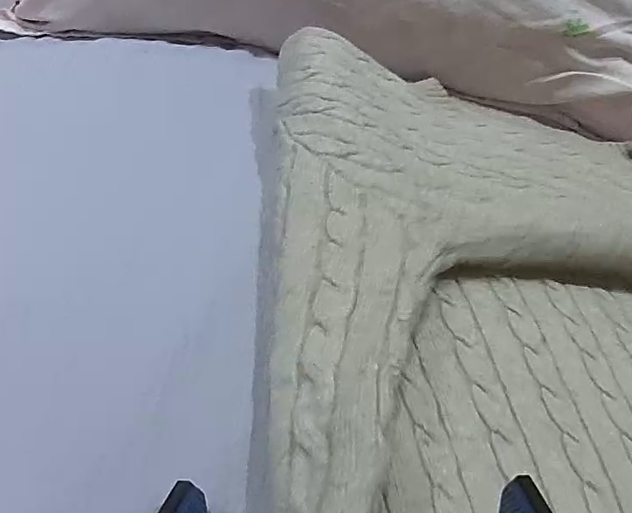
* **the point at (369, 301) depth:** 161 millimeters
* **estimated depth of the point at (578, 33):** 350 millimeters
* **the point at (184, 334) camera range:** 160 millimeters
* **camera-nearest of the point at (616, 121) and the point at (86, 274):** the point at (86, 274)
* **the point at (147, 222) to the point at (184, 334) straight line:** 58 millimeters
